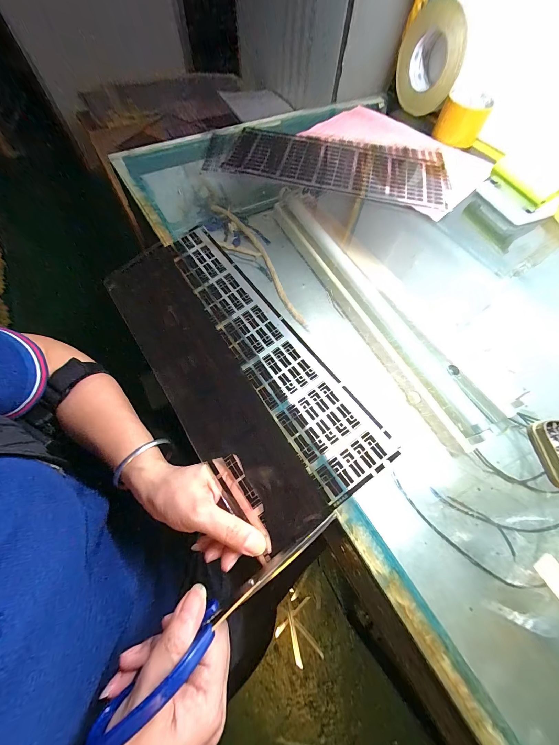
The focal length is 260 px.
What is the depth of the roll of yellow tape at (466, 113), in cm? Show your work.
Edge pixels: (477, 88), (448, 146)
Real size ≈ 11.9 cm
Apparent size = √((477 - 448)² + (146 - 88)²) = 65 px
Depth = focal length · real size / apparent size = 260 · 11.9 / 65 = 47.6 cm
